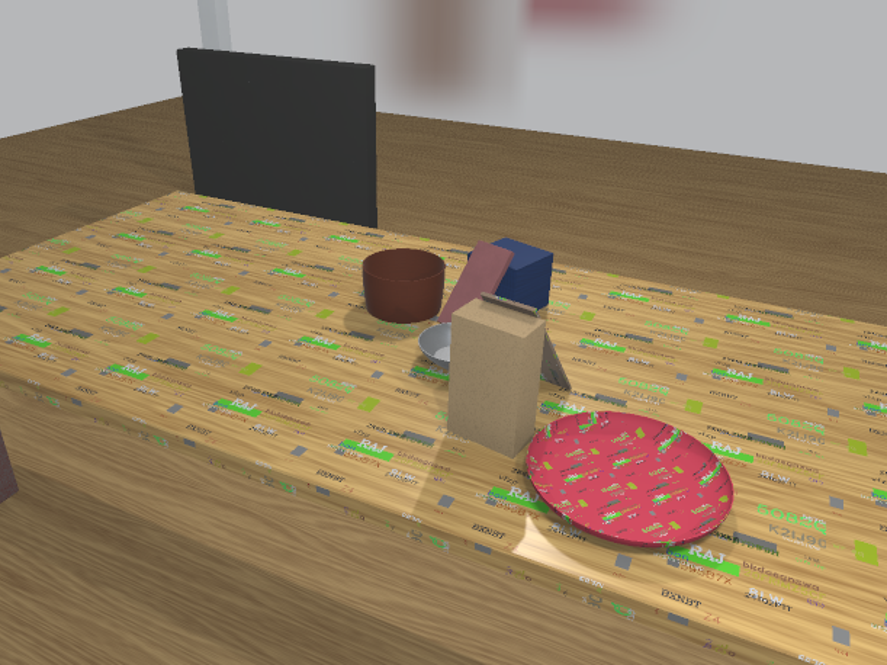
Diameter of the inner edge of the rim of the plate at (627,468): 21.1 centimeters
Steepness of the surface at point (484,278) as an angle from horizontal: 50°
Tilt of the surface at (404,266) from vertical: 3°
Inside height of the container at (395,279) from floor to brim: 6.9 centimeters
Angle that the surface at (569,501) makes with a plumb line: 90°
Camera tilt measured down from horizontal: 29°
